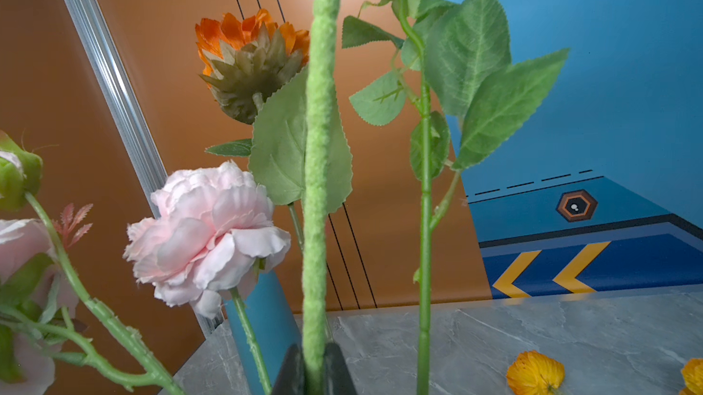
Left or right: which direction should I push the flower stem at x=235, y=295 to widen its gap from the photo's centre line? Format: JSON
Answer: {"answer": "left"}
Shifting the gripper to the camera's right: is that moving closer to the blue vase at x=271, y=317? Format: JSON
Answer: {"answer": "no"}
Assuming the flower stem at x=235, y=295 and the blue vase at x=271, y=317 were identical in real size, which would cover more pixels, the blue vase at x=271, y=317 or the flower stem at x=235, y=295? Format: JSON
Answer: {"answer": "the flower stem"}
During a left-to-right gripper sweep in the camera's view, is the blue vase at x=271, y=317 reached after or before the gripper's present spot? Format: JSON
Answer: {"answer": "before"}
Cutting a taut straight cable from the camera to each object, which object, the flower stem at x=235, y=295 or the blue vase at x=271, y=317, gets the shorter cable? Format: JSON
Answer: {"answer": "the flower stem"}
